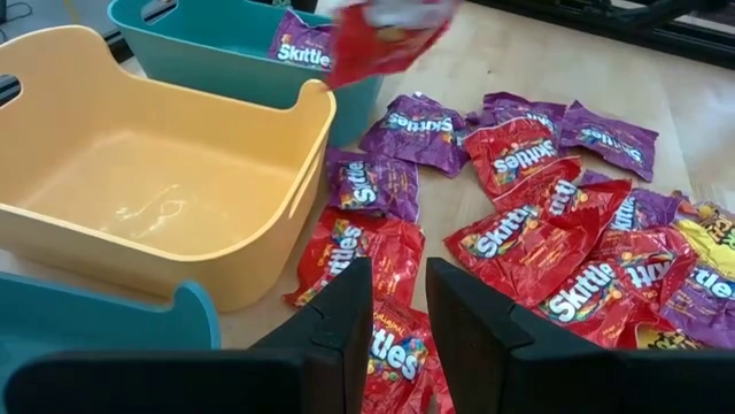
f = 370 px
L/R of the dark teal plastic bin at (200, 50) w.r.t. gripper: left
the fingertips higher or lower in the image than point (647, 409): higher
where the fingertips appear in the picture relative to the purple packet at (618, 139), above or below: below
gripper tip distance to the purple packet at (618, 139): 33.4 centimeters
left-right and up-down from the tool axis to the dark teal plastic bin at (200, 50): left 12.4 centimeters, up 7.2 centimeters
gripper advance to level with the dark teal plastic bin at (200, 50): 17.1 centimeters
